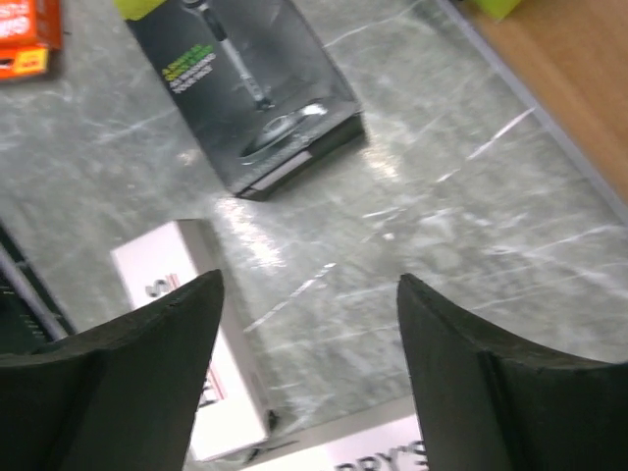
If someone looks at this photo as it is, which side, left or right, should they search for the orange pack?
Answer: left
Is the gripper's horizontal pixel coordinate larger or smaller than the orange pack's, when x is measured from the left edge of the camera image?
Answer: larger
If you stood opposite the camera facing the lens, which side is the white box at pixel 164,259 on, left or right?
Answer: right
